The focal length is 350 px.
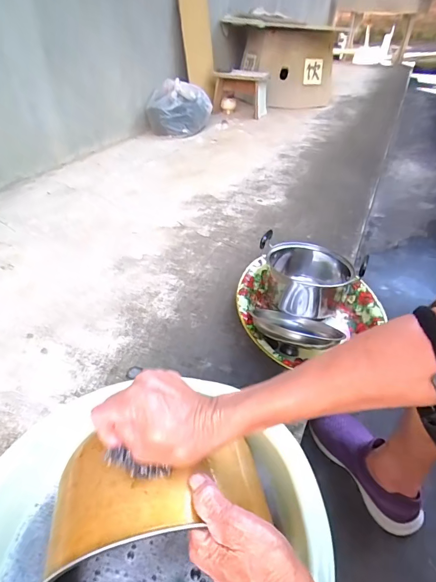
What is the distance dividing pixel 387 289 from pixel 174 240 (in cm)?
69.5

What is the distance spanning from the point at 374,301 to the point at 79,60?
141.3 centimetres

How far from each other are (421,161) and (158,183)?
1741 millimetres

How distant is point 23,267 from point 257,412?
2.733ft

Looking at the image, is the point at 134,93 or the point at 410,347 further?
the point at 134,93

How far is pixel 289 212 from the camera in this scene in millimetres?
1184

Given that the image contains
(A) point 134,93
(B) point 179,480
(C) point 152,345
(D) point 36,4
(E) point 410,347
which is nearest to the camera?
(E) point 410,347

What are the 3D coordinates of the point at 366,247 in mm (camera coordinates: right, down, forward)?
(581, -168, 1364)

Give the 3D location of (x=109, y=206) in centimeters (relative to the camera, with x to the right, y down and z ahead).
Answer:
(-36.4, -28.4, 117.1)

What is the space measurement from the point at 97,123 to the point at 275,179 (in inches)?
31.65

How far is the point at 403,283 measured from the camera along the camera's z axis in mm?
1126

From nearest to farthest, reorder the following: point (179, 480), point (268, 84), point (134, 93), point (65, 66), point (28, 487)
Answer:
point (179, 480) < point (28, 487) < point (65, 66) < point (134, 93) < point (268, 84)

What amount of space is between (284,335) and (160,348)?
10.10 inches

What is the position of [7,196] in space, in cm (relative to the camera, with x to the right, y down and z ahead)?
(-71.5, -32.2, 118.6)

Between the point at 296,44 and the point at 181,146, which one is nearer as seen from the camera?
the point at 181,146

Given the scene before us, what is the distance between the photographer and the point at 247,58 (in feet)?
7.197

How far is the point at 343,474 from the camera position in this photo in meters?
0.660

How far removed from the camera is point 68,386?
636 mm

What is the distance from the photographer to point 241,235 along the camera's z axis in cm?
108.1

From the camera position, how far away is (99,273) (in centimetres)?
90.9

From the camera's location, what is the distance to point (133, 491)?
0.968 feet

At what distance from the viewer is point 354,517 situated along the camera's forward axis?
1.986ft
